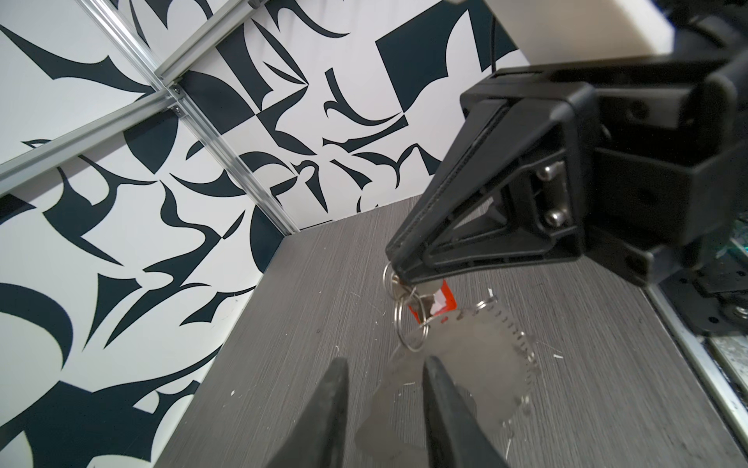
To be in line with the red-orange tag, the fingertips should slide 3.2 centimeters right.
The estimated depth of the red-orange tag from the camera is 13.1 centimeters.
